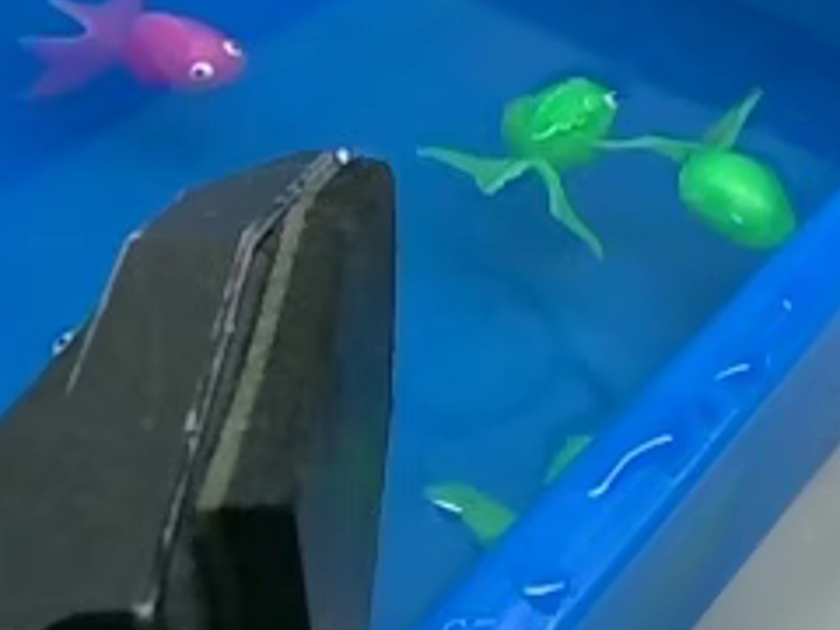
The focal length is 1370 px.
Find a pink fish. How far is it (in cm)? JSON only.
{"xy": [162, 50], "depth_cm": 25.6}
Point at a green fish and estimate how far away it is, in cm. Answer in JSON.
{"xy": [561, 124], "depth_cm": 25.7}
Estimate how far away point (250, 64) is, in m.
0.26
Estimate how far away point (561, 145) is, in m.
0.26
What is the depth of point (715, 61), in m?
0.29
